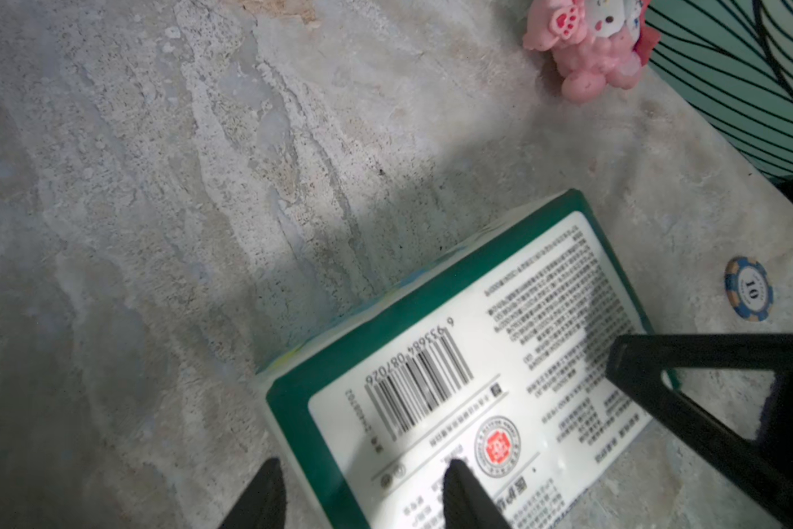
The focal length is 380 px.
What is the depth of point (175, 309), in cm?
15.4
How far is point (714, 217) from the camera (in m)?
0.260
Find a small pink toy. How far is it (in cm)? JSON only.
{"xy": [586, 16], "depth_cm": 20.0}
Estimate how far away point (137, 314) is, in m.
0.150
